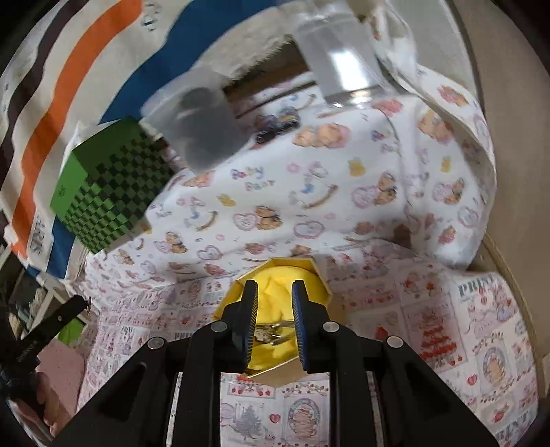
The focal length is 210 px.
1. distance from camera to the printed tablecloth at x=378, y=193 (cm)? Roughly is fine. Number only.
19
2. Say which is nearer to the lens: the yellow-lined jewelry box at x=275, y=272 or the point at x=297, y=171.
point at x=297, y=171
3. Seen from the camera, which is farther off, the point at x=365, y=182 or the point at x=276, y=78?
point at x=276, y=78
4. Are the camera and the point at x=449, y=175 separated by more than 9 cm? Yes or no?
yes
5. I want to know how far the point at x=208, y=275 is from the camera. Use cm. Roughly is fine. Number only.
31
